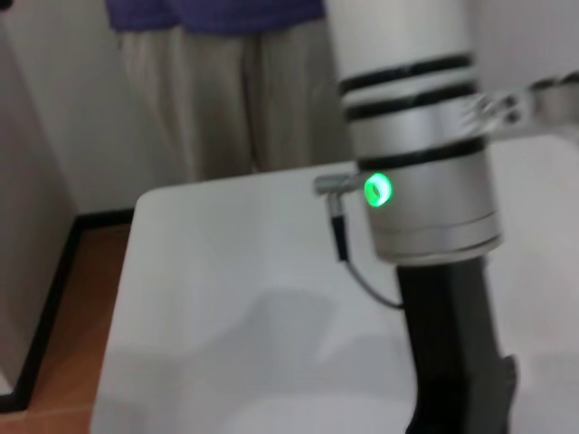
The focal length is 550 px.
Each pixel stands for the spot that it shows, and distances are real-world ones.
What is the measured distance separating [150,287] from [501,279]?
340 millimetres

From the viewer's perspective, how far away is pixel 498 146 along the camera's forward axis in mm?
719

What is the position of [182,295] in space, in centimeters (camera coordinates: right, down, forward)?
(-11.1, 7.6, 53.8)

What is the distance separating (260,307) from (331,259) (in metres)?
0.095

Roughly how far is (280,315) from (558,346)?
0.761 feet

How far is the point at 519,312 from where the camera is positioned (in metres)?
0.477

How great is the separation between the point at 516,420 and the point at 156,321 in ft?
1.029

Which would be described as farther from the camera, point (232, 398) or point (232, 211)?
point (232, 211)

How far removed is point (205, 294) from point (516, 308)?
11.22 inches

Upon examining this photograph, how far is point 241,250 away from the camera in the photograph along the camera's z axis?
0.588 meters

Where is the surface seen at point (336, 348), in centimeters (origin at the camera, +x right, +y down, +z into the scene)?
(3.4, 11.0, 46.3)

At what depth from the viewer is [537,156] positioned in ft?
2.264

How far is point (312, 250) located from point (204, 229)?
134mm

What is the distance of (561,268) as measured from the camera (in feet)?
1.697

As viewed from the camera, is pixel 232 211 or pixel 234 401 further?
pixel 232 211

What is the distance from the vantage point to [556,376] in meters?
0.418

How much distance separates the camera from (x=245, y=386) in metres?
0.440

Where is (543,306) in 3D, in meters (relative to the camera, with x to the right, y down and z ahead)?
(0.215, 0.076, 0.481)

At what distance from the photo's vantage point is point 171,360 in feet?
1.544

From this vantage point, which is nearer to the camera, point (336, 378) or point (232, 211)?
point (336, 378)

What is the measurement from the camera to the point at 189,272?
22.22 inches
